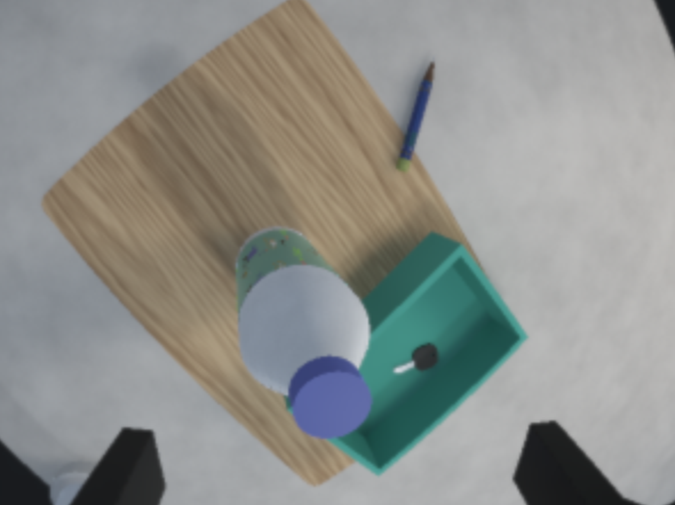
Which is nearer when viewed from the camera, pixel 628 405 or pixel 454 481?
pixel 454 481

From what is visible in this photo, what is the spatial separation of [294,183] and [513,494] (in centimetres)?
49.6

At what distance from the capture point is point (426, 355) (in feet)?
1.282

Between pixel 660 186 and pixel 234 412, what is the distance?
21.71 inches

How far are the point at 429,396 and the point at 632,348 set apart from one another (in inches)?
12.97

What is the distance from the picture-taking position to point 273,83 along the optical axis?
313mm

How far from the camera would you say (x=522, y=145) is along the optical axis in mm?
375

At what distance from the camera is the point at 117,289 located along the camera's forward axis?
12.52 inches

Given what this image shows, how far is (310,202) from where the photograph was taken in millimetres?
340

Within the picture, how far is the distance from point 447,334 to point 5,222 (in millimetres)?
406

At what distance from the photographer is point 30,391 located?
0.316 metres

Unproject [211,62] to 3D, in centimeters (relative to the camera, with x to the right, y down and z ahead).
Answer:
(-9.3, -14.5, 29.8)

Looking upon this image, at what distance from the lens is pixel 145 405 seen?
34.6 centimetres

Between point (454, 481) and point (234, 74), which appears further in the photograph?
point (454, 481)

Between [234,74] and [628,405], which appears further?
[628,405]

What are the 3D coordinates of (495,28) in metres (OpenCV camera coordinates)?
(0.146, -0.205, 0.344)

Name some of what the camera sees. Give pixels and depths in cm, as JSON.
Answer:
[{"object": "pencil", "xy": [415, 119], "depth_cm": 33.5}, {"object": "bottle", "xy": [303, 330], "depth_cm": 17.9}, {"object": "bin", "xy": [440, 325], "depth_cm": 39.1}, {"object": "key", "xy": [422, 359], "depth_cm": 39.1}]

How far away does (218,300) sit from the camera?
0.340m
